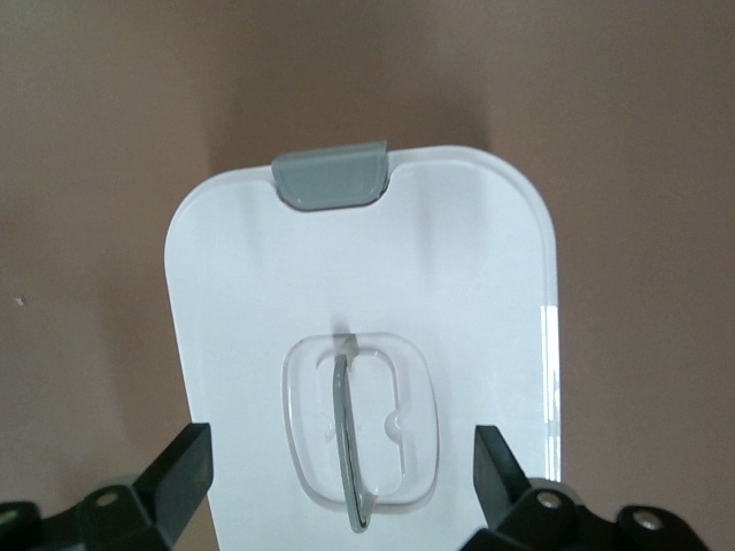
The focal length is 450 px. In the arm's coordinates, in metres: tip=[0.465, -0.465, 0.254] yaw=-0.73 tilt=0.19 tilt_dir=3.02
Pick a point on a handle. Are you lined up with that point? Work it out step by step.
Handle: pixel (346, 427)
Spot straight below the gripper: (381, 350)
Offset right in the picture: about -0.023 m
Offset up in the picture: about -0.050 m
Picture right, in the arm's axes = (cos(yaw), sin(yaw)) = (cos(-0.73), sin(-0.73)) = (0.745, -0.667)
Picture up, in the arm's axes = (-sin(yaw), cos(yaw)) = (0.667, 0.745)
Move = offset right * picture right + offset up * picture up = -0.023 * (0.745, -0.667) + (-0.050) * (0.667, 0.745) = (-0.050, -0.022) m
New position = tip + move = (0.465, -0.465) + (-0.050, -0.022) = (0.415, -0.487) m
Distance to move = sqrt((-0.050)^2 + (-0.022)^2) = 0.055 m
Lined up (within 0.02 m)? 0.055 >= 0.02, so no
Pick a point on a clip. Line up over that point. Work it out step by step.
Clip: pixel (333, 173)
Spot straight below the gripper: (381, 350)
Offset right in the picture: about -0.023 m
Offset up in the picture: about 0.103 m
Picture right, in the arm's axes = (cos(yaw), sin(yaw)) = (cos(-0.73), sin(-0.73)) = (0.745, -0.667)
Picture up, in the arm's axes = (-sin(yaw), cos(yaw)) = (0.667, 0.745)
Move = offset right * picture right + offset up * picture up = -0.023 * (0.745, -0.667) + 0.103 * (0.667, 0.745) = (0.052, 0.092) m
New position = tip + move = (0.465, -0.465) + (0.052, 0.092) = (0.517, -0.373) m
Distance to move = sqrt(0.052^2 + 0.092^2) = 0.106 m
Lined up to begin with (within 0.02 m)? 0.106 >= 0.02, so no
